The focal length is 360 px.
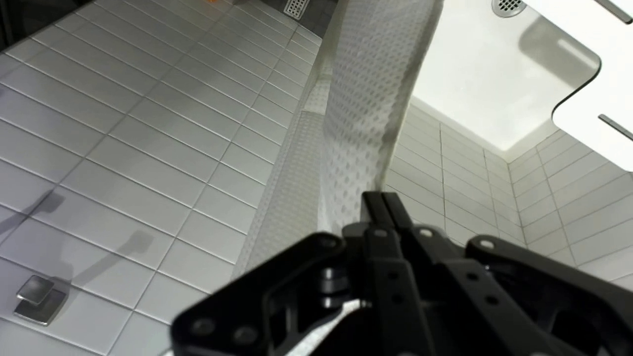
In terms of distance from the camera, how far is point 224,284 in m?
0.679

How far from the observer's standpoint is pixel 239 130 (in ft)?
3.087

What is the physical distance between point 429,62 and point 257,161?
901mm

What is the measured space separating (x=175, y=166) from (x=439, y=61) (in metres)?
1.112

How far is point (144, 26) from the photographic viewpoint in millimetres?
1005

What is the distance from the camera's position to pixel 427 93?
5.011 ft

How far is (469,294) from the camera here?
8.9 cm

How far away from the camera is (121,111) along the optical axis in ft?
2.630

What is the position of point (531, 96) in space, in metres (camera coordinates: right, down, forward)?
(0.859, -0.327, 1.452)

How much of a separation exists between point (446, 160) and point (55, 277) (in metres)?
1.234

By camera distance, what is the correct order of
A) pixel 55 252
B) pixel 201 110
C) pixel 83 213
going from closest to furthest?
pixel 55 252
pixel 83 213
pixel 201 110

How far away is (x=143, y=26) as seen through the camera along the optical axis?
1003 mm

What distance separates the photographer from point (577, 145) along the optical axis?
1.355 meters

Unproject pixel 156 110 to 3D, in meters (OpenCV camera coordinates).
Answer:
(-0.376, -0.159, 0.850)

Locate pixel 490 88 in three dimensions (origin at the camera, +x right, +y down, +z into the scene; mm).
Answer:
(699, -360, 1465)

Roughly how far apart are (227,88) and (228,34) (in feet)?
0.900

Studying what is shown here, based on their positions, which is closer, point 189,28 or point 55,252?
point 55,252

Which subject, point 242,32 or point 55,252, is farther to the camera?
point 242,32

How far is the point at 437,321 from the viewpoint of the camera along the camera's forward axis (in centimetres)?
8.9

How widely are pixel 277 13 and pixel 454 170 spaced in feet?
3.014

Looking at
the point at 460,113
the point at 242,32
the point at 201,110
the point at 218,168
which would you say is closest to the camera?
the point at 218,168

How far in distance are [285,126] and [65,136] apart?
0.526 m

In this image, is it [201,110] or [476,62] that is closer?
[201,110]
